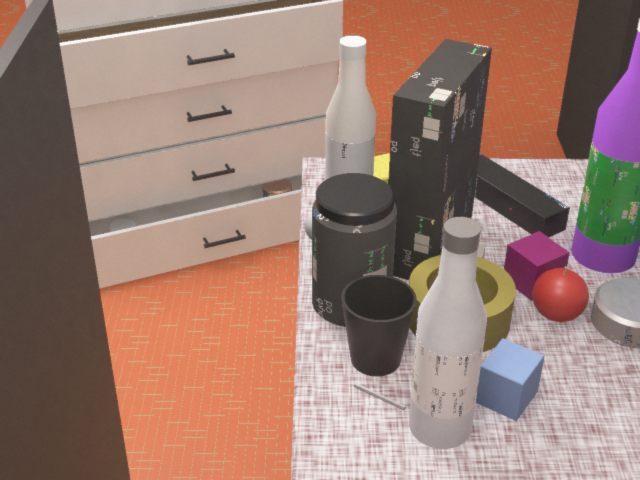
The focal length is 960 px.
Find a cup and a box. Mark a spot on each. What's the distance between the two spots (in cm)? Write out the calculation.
Cup: at (377, 337), depth ≈ 93.2 cm
Box: at (519, 199), depth ≈ 118.0 cm
Offset in the image plane ≈ 23.9 cm
Depth offset = 118.0 - 93.2 = 24.8 cm
Straight-line distance = √(offset in the image plane² + depth offset²) = √(23.9² + 24.8²) = 34.4 cm
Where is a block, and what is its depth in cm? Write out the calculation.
Location: (509, 379)
Opposite edges: (494, 410), (523, 347)
Span in pixels = √((523 - 494)² + (410 - 347)²) = 69 px
Real span ≈ 6.7 cm
Depth = focal length · real span / span in pixels = 960 · 6.7 / 69 = 93.2 cm
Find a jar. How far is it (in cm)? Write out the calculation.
Location: (350, 237)
Opposite edges: (312, 250), (393, 250)
Span in pixels = 393 - 312 = 81 px
Real span ≈ 8.4 cm
Depth = focal length · real span / span in pixels = 960 · 8.4 / 81 = 99.6 cm
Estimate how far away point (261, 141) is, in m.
2.287
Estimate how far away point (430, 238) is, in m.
1.056
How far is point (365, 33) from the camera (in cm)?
350.6
